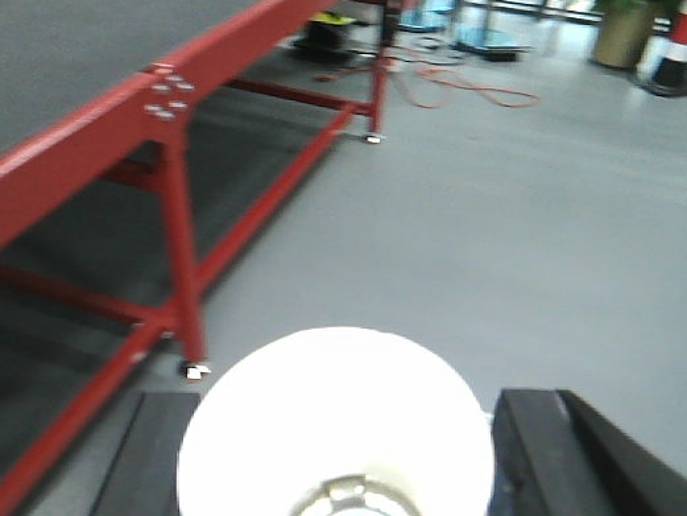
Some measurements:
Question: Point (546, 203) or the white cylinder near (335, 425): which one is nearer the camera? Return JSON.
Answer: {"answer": "white cylinder near (335, 425)"}

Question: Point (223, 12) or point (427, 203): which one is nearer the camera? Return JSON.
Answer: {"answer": "point (223, 12)"}

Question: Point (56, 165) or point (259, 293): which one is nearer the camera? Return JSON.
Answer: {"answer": "point (56, 165)"}

